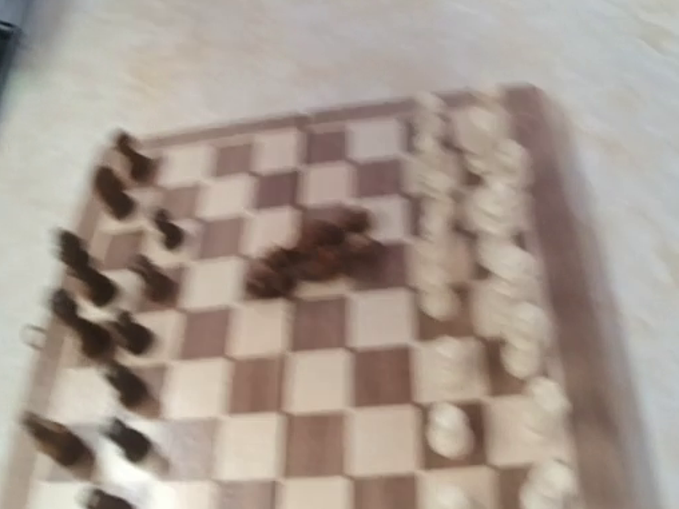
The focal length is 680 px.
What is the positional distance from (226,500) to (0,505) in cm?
11.6

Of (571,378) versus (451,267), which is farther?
(451,267)

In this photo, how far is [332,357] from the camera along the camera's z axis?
0.31 m

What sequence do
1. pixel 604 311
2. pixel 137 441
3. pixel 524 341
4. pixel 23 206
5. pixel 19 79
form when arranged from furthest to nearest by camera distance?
pixel 19 79, pixel 23 206, pixel 604 311, pixel 137 441, pixel 524 341

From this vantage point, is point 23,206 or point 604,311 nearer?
point 604,311

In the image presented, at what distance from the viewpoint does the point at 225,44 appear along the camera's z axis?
534 mm

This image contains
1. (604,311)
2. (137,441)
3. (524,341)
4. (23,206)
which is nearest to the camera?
(524,341)

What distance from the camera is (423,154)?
354 mm

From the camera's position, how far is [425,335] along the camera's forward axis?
311mm

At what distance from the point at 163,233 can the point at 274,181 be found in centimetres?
7.1

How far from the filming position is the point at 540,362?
0.943ft

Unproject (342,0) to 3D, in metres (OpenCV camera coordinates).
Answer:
(0.003, -0.210, 0.542)

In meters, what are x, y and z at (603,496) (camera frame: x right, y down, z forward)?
(0.104, 0.095, 0.252)

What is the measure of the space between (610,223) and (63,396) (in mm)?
303

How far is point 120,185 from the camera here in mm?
384

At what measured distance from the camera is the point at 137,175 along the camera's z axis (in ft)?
1.36

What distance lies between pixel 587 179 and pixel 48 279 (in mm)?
334

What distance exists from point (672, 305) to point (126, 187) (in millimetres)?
320

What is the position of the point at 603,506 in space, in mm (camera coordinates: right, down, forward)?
(103, 99, 250)

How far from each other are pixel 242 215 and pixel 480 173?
0.436 ft

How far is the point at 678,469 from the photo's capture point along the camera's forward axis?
0.28 meters

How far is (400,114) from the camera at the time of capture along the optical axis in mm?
406

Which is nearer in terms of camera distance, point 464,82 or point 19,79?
point 464,82
